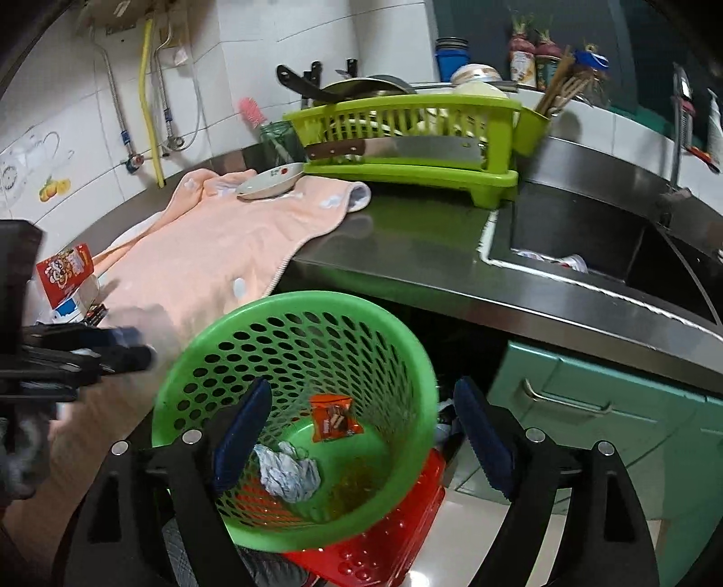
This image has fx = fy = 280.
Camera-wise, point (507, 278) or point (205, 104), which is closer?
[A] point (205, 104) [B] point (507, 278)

[B]

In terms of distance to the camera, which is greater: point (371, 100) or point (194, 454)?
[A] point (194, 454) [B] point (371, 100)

[B]

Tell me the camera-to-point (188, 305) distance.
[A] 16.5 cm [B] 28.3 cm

[B]

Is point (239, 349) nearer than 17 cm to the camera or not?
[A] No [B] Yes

[A]

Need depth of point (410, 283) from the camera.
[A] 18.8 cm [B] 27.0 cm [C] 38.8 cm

[B]

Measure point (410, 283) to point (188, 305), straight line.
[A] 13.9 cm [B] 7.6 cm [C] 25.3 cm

[C]

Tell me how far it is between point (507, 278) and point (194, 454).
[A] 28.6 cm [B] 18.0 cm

[A]

